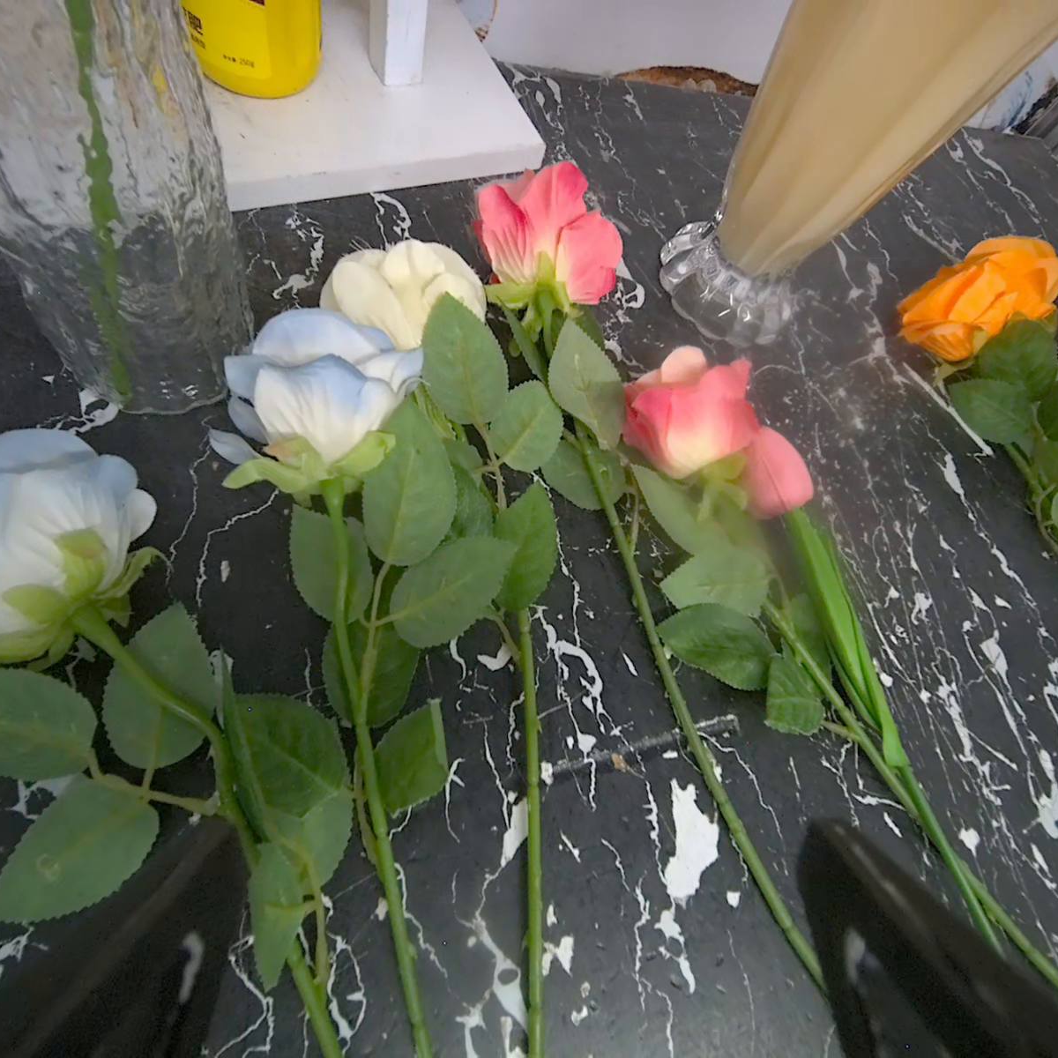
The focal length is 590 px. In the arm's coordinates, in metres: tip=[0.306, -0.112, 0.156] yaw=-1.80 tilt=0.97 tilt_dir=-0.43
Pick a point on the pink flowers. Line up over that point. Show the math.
Pink flowers: at (688, 413)
Going straight down, the gripper lands at: (419, 844)
Gap right in the image ≈ 0.105 m
Gap up in the image ≈ 0.166 m
Image right, in the arm's axes = (cos(yaw), sin(yaw)) = (cos(-1.80), sin(-1.80)) = (-0.227, -0.974)
Image up, in the arm's axes = (-sin(yaw), cos(yaw)) = (0.974, -0.227)
Move = gap right × image right + gap up × image up = 0.105 × (-0.227, -0.974) + 0.166 × (0.974, -0.227) = (0.138, -0.140) m
Goal = tip + move = (0.306, -0.112) + (0.138, -0.140) = (0.444, -0.252) m
Distance to move = √(0.138² + (-0.140)²) = 0.197 m
Lined up already (within 0.02 m)? 0.197 ≥ 0.02, so no
